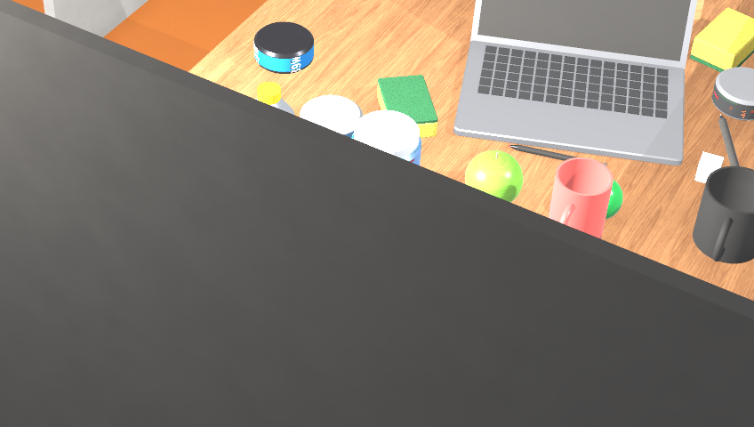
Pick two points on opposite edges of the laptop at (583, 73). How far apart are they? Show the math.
True span ≈ 31.0 cm
Endpoints: (466, 64), (684, 82)
Span in pixels = sqrt((684 - 466)^2 + (82 - 64)^2) = 219 px
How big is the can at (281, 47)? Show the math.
True span ≈ 8.2 cm
Endpoints: (254, 47), (313, 47)
Span in pixels = 313 - 254 = 59 px
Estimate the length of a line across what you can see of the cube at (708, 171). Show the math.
True span ≈ 3.8 cm
Endpoints: (705, 182), (713, 155)
Span in pixels = sqrt((713 - 705)^2 + (182 - 155)^2) = 28 px
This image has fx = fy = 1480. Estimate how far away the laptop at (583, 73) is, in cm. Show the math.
Distance from the camera = focal length * true span / span in pixels = 1480 * 31.0 / 219 = 209.5 cm
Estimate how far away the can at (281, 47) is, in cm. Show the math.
Distance from the camera = focal length * true span / span in pixels = 1480 * 8.2 / 59 = 205.7 cm
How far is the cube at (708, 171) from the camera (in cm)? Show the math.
Distance from the camera = focal length * true span / span in pixels = 1480 * 3.8 / 28 = 200.9 cm
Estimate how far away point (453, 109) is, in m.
2.045
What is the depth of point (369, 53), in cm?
213.0
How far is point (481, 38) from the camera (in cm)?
214.2
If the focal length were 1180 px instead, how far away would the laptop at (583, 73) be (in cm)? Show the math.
Distance from the camera = focal length * true span / span in pixels = 1180 * 31.0 / 219 = 167.0 cm
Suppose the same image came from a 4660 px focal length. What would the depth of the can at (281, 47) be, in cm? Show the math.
Distance from the camera = focal length * true span / span in pixels = 4660 * 8.2 / 59 = 647.7 cm
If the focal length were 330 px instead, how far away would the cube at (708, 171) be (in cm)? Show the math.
Distance from the camera = focal length * true span / span in pixels = 330 * 3.8 / 28 = 44.8 cm
